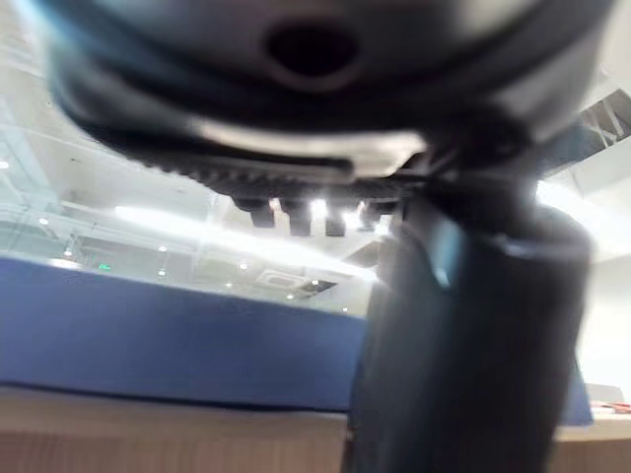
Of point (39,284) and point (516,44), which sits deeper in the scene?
From the camera's viewpoint, the farther of point (39,284) and point (516,44) is point (39,284).

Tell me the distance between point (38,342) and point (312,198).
The real-world distance between point (38,342) and point (312,198) is approximately 10.0 centimetres.

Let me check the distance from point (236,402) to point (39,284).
The distance separating point (236,402) and point (39,284) is roughly 8.0 centimetres.

